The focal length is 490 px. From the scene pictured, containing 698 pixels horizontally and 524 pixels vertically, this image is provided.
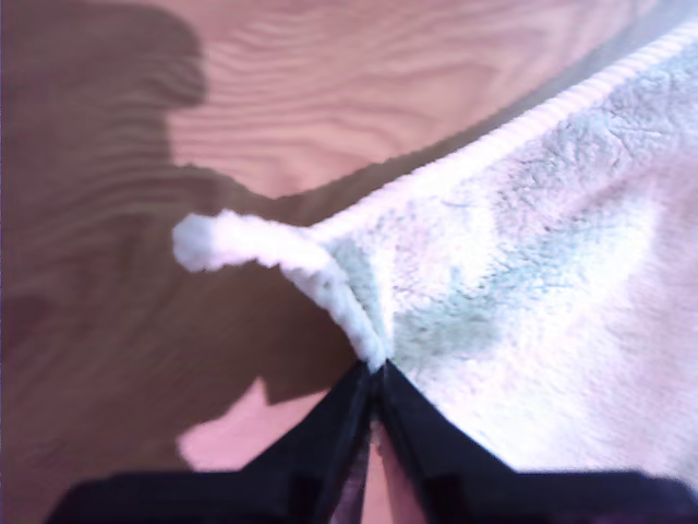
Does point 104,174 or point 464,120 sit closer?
point 104,174

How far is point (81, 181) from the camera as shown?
155mm

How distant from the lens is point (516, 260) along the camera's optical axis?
0.660 feet

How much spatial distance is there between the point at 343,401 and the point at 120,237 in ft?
0.322

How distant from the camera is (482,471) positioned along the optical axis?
77 mm

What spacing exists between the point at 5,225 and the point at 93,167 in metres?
0.030

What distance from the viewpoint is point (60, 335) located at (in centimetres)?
15.3

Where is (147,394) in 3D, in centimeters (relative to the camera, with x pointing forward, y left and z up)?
(16.2, 6.8, -4.1)

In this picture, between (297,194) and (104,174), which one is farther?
(297,194)

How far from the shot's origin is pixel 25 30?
0.150 metres

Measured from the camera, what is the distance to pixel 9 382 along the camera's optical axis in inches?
5.82

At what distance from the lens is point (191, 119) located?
16.7 centimetres

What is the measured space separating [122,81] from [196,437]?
11.9cm

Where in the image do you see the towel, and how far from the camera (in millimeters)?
(545,274), 206 millimeters

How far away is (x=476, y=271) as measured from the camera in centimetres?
19.6

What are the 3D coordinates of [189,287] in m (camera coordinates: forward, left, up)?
(0.167, 0.056, -0.007)

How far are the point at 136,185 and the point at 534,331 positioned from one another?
162mm
